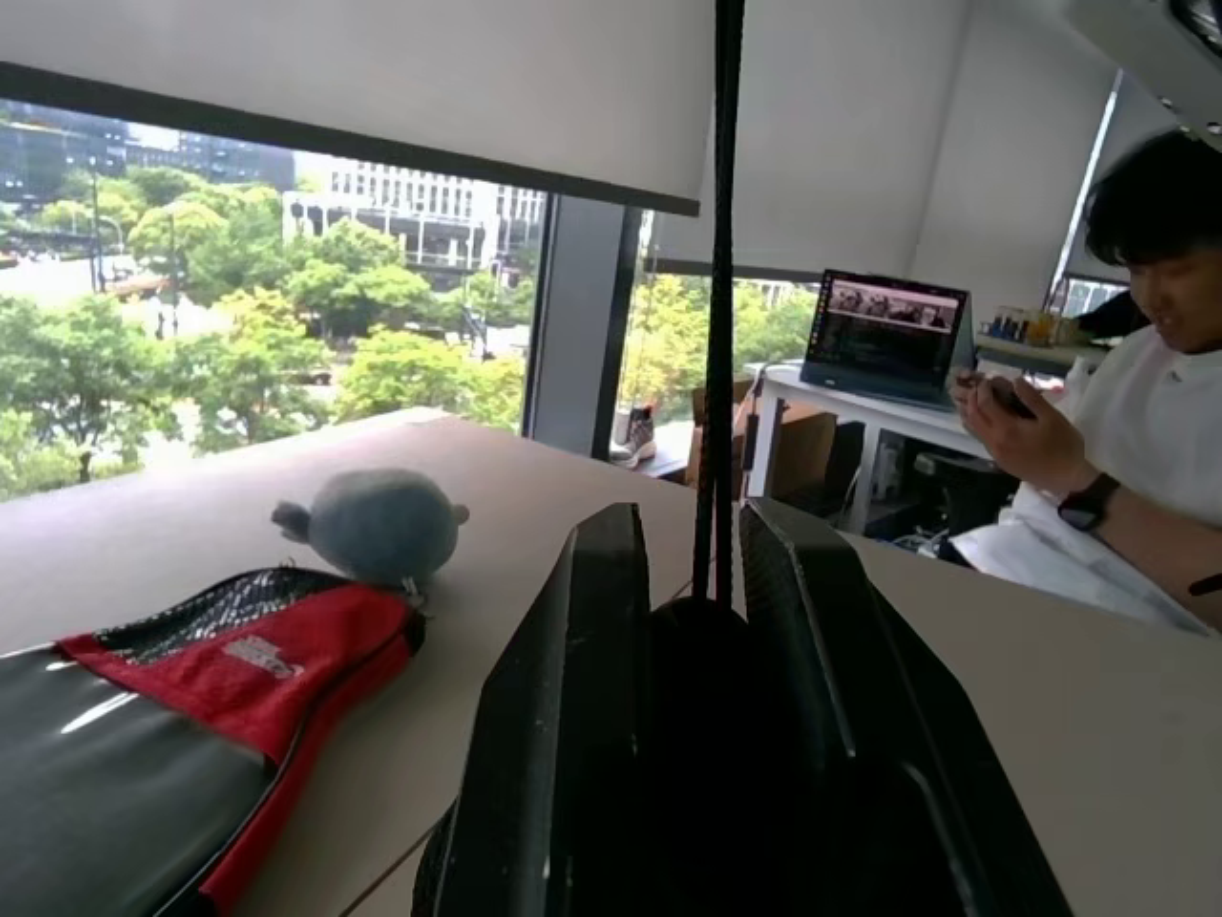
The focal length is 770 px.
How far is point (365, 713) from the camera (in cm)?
33.9
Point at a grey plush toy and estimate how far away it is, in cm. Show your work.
Location: (377, 526)
Edge pixels: (322, 485), (445, 563)
Span in pixels = sqrt((445 - 322)**2 + (563 - 485)**2) = 146 px
True span ~ 7.9 cm
Distance from the camera = focal length * true span / span in pixels = 770 * 7.9 / 146 = 41.7 cm
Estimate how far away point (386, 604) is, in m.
0.38
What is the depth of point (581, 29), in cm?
84.1
